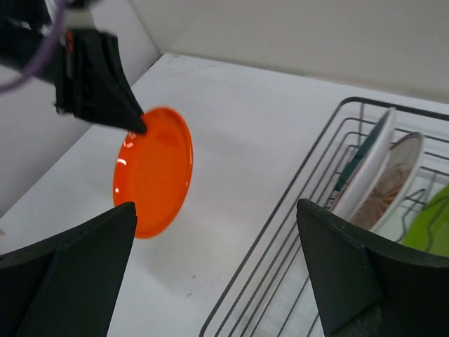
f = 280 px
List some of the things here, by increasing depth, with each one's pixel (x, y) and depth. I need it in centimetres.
white plate: [368, 163], 26.3 cm
white plate: [396, 180], 28.2 cm
green plate: [429, 232], 32.7 cm
metal wire dish rack: [270, 293], 40.4 cm

